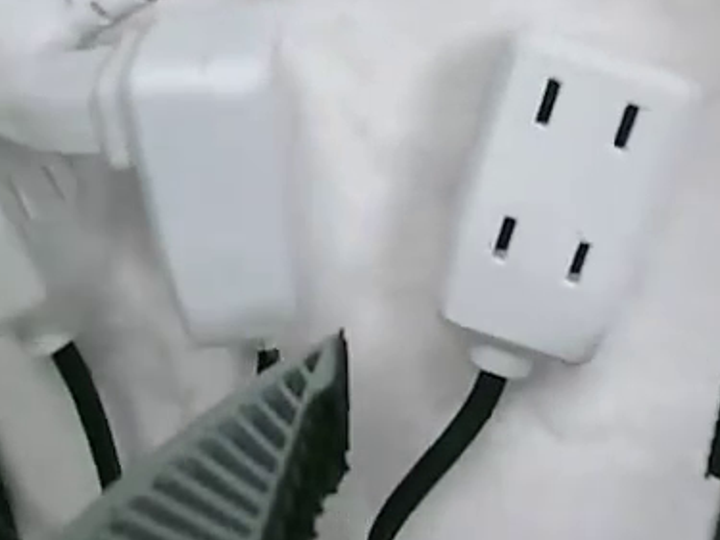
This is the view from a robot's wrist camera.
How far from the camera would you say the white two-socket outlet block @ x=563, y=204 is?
13.3 centimetres
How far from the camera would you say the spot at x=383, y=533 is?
17.6 centimetres
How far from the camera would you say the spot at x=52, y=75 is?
12.7 centimetres
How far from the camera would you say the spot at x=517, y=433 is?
16.7 centimetres
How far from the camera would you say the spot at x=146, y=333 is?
17.4 centimetres
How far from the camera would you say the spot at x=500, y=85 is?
13.3 centimetres
